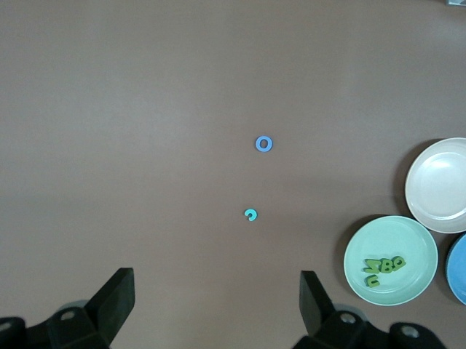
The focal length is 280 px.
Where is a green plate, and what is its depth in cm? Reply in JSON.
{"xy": [387, 238], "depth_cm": 60.6}
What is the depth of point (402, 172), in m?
0.595
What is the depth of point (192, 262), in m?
0.614
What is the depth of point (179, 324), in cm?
63.1
